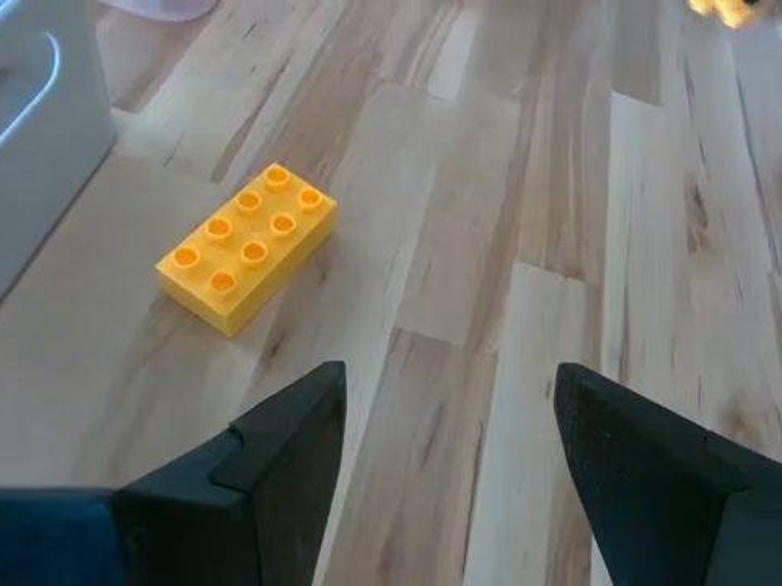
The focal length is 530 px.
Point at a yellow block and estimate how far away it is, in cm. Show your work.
Location: (237, 259)
Opposite edges: (188, 306), (309, 185)
Size in pixels = √((309 − 188)² + (306 − 185)²) = 171 px
Real size ≈ 6.3 cm
Depth = focal length × real size ÷ size in pixels = 530 × 6.3 ÷ 171 = 19.5 cm
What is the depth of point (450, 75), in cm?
28.7
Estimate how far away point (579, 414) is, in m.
0.096
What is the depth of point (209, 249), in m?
0.187
